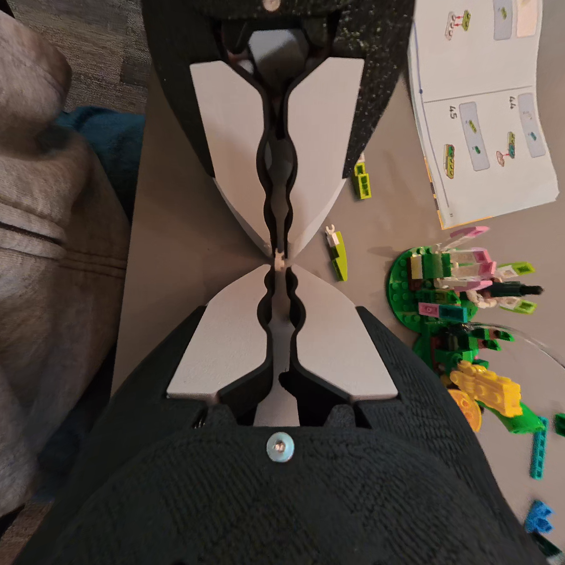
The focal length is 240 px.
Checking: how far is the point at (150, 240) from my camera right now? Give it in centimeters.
14.0
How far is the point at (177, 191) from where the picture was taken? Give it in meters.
0.144
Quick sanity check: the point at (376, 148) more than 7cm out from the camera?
Yes.
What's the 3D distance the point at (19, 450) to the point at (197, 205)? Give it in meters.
0.155
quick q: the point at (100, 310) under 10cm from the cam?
No.
